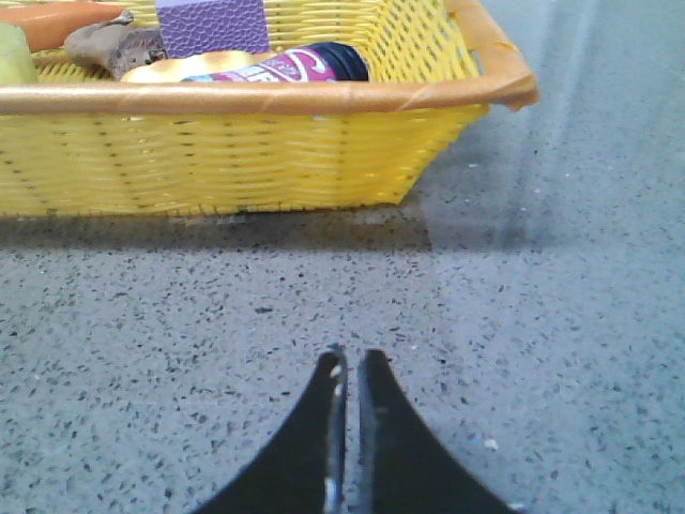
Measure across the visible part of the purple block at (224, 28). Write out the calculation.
True size ≈ 5.8 cm
Opposite edges: (161, 28), (267, 28)
Apparent size = 267 - 161 = 106 px
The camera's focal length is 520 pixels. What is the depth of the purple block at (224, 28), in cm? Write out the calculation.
Depth = focal length * true size / apparent size = 520 * 5.8 / 106 = 28.5 cm
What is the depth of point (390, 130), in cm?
17.5
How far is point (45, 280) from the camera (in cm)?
20.3
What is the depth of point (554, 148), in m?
0.289
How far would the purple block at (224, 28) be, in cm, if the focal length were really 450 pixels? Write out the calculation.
Depth = focal length * true size / apparent size = 450 * 5.8 / 106 = 24.6 cm
